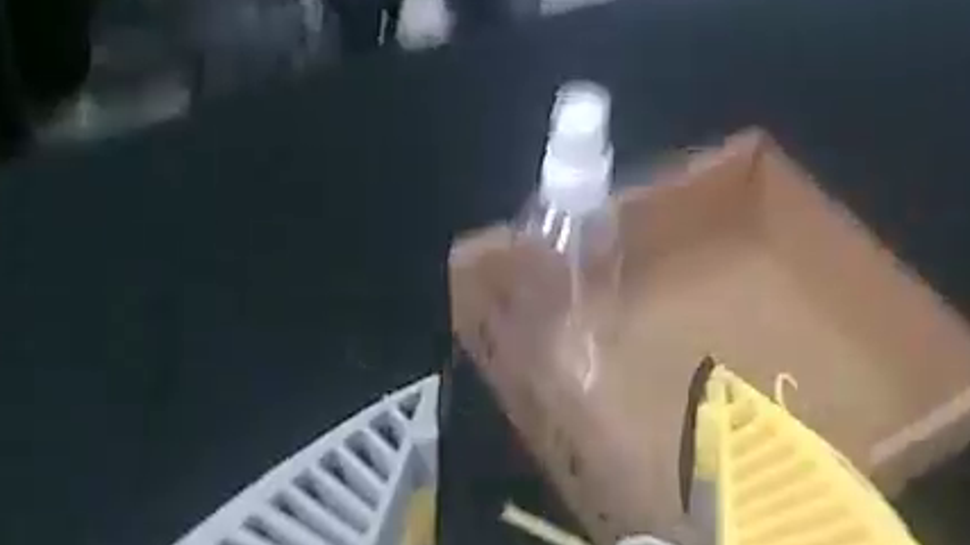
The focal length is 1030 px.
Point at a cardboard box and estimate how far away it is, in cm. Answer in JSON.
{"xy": [753, 273], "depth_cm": 47.8}
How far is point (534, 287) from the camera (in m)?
0.423
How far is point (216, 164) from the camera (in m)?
0.502
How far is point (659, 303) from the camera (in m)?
0.463
